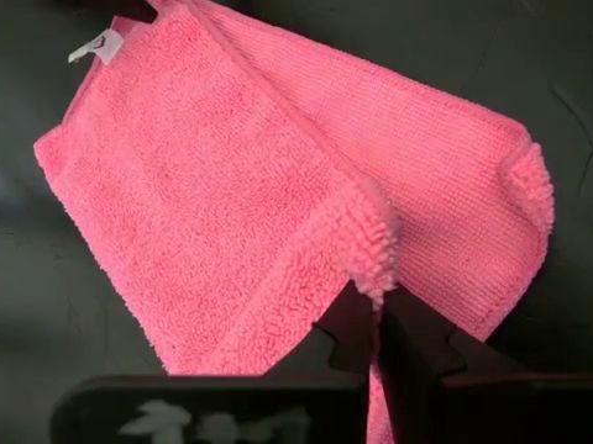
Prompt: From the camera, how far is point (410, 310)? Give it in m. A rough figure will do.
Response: About 0.08 metres from the camera.

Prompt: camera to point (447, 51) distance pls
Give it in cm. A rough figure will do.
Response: 17 centimetres from the camera.

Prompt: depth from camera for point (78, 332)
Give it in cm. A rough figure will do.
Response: Its depth is about 26 centimetres.

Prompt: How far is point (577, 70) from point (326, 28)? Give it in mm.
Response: My estimate is 115 millimetres.

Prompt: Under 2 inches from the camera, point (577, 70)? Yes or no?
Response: No

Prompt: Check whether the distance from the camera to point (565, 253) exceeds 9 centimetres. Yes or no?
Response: Yes

